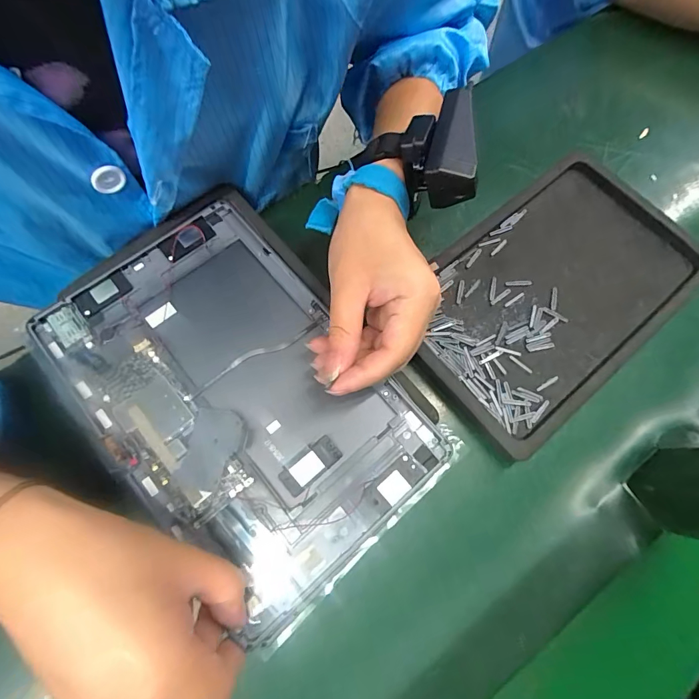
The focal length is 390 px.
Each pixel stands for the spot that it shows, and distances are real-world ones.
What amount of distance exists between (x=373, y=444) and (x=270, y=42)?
242mm

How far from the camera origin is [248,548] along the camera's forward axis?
23.2 cm

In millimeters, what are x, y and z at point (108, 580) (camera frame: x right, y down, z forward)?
(-101, 97, 163)

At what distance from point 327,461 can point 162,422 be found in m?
0.110

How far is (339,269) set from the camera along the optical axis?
0.228m

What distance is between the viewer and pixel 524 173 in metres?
0.361

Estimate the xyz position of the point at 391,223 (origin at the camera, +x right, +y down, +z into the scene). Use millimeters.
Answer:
(25, -76, 234)

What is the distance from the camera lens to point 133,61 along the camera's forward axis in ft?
0.605

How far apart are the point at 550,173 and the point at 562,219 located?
45 mm

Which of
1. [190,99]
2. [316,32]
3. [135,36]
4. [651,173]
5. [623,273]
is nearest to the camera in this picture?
[135,36]

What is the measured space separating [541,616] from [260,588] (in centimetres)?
18.8

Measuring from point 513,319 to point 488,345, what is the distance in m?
0.032

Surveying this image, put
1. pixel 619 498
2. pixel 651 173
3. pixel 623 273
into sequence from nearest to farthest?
pixel 619 498
pixel 623 273
pixel 651 173

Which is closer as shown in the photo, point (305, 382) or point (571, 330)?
point (305, 382)

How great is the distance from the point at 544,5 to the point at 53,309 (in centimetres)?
78.6

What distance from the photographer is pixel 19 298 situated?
0.274 metres

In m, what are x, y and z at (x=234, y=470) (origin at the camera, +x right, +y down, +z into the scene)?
(-0.072, 0.076, 0.245)

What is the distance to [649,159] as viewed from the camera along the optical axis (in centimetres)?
37.5

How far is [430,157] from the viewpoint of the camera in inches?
9.21

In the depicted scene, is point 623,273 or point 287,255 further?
point 623,273

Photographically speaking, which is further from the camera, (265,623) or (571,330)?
(571,330)

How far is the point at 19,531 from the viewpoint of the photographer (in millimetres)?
163

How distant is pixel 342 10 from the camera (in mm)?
220
